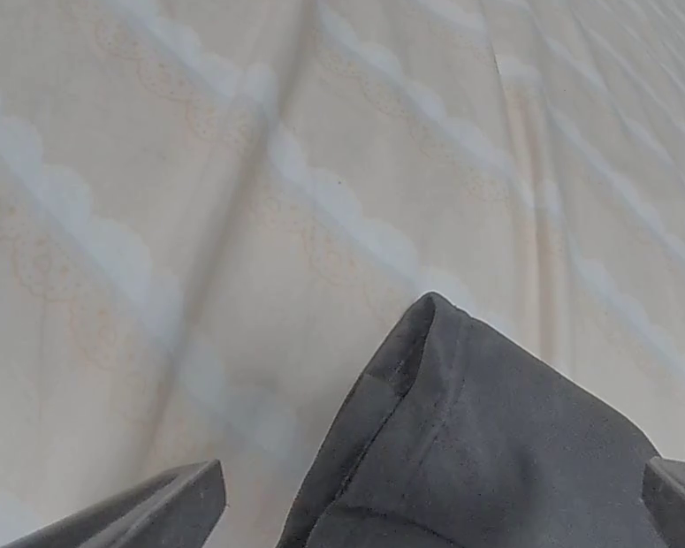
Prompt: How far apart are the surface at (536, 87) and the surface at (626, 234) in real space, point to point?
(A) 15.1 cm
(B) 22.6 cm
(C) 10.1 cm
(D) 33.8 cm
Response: (C)

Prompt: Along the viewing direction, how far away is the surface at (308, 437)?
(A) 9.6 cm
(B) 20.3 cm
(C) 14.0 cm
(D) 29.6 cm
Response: (C)

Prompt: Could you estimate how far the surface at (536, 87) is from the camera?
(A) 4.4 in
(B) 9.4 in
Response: (B)

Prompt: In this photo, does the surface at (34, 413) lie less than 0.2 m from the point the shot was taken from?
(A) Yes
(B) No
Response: (A)

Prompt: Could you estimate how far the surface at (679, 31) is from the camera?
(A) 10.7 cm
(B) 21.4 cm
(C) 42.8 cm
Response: (C)

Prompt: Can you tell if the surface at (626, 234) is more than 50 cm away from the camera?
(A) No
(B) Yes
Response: (A)

